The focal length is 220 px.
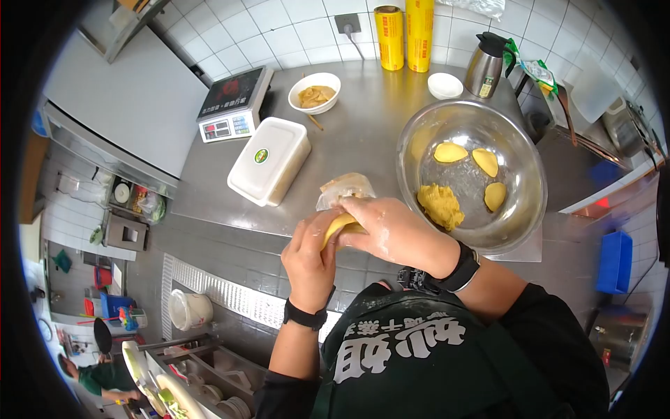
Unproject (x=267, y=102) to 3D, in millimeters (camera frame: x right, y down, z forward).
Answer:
(-330, -460, 764)

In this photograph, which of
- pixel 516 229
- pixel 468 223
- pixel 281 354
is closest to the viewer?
pixel 281 354

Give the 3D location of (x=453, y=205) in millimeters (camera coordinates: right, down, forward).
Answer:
(270, -21, 500)

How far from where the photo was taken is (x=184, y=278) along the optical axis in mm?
1658

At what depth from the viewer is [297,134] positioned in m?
0.585

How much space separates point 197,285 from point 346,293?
1461 mm

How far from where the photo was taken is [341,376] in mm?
201

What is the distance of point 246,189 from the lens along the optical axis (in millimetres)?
581

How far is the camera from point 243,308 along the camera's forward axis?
1.418 meters

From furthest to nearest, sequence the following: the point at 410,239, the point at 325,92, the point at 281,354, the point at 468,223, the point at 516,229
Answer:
1. the point at 325,92
2. the point at 468,223
3. the point at 516,229
4. the point at 281,354
5. the point at 410,239

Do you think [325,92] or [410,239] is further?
[325,92]

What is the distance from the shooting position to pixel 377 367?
0.195 metres

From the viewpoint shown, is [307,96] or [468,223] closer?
[468,223]

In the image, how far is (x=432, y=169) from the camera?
1.893 ft

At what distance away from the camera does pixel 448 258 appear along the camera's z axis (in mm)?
214

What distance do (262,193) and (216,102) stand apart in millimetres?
553

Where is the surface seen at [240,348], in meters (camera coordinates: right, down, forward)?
(-0.825, 1.045, 1.277)

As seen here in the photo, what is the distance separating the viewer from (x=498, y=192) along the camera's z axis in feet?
1.625

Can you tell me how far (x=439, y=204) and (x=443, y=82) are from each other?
1.410 ft

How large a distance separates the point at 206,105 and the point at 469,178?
1.076m

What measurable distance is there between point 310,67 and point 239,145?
1.579 feet

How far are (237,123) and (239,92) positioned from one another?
13.4cm

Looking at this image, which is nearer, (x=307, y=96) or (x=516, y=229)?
(x=516, y=229)
